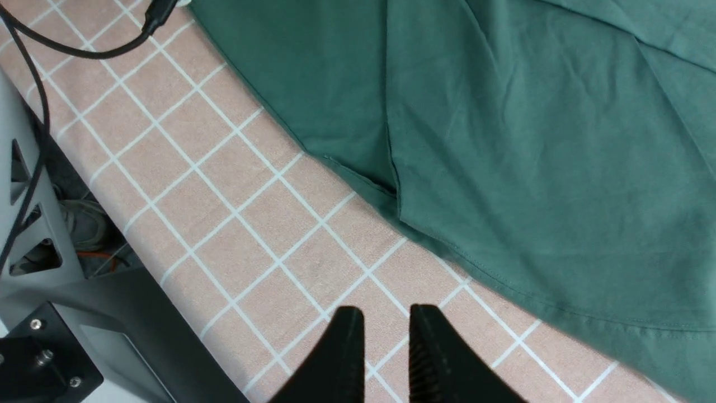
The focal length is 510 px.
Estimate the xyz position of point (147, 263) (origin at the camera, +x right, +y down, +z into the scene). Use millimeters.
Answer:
(-160, 39, 369)

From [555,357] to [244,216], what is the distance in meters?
0.229

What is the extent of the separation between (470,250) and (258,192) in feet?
0.511

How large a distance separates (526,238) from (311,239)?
0.474 ft

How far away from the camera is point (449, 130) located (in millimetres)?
357

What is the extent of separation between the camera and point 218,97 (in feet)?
1.280

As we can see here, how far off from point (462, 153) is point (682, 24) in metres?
0.179

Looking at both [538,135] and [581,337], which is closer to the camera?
[581,337]

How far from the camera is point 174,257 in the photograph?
36.4cm

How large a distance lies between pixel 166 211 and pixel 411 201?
0.182 meters

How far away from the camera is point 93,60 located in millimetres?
410

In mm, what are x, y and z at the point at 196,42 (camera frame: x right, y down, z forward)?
(-136, -133, 404)

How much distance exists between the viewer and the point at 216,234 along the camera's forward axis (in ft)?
1.193

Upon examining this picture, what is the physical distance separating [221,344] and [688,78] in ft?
1.200

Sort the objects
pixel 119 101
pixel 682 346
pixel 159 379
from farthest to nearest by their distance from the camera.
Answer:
pixel 159 379, pixel 119 101, pixel 682 346

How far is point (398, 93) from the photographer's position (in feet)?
1.213

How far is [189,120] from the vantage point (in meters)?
0.388

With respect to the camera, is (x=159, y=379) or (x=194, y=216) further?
(x=159, y=379)

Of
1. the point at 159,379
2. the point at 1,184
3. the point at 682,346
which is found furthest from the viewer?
the point at 159,379

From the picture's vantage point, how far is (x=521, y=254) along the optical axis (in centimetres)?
32.8

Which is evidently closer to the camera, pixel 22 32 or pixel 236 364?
pixel 236 364

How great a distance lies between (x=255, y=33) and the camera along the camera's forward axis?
398mm

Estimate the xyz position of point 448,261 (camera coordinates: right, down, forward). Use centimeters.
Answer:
(5.4, 3.4, 34.0)
